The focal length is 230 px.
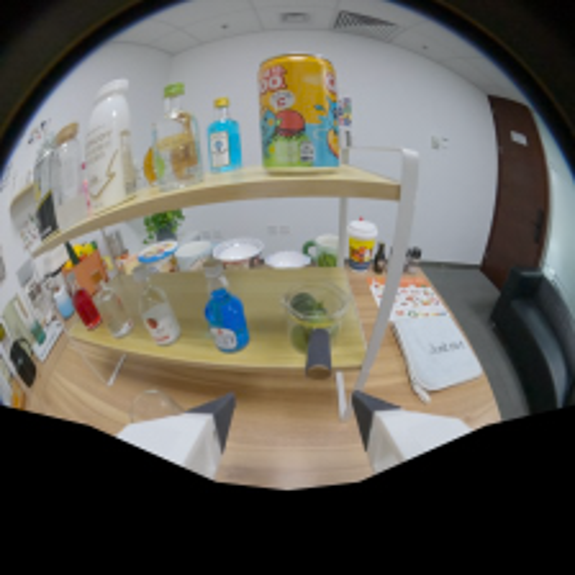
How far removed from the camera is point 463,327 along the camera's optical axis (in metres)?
1.344

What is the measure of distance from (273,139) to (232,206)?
1.994 meters

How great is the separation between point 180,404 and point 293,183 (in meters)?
0.385

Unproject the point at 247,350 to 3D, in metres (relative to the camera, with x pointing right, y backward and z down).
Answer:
(-0.043, -0.233, 0.066)

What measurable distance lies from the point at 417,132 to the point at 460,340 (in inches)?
78.84

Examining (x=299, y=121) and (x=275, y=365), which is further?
(x=275, y=365)

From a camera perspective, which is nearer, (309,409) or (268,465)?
(268,465)

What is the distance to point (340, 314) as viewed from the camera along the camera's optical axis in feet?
0.643

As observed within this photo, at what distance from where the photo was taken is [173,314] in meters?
0.236

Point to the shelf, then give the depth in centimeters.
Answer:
[245,193], 12.2 centimeters

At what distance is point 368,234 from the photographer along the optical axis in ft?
1.876

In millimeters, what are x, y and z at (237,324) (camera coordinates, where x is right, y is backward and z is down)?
(-49, -213, 35)

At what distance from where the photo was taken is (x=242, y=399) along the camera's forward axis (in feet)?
1.120

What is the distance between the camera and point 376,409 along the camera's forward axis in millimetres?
95

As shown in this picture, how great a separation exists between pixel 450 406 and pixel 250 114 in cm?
211.2

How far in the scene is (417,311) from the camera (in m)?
0.495

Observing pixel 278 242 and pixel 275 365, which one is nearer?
pixel 275 365

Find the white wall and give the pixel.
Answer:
(442, 116)

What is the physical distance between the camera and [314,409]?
32.1 cm
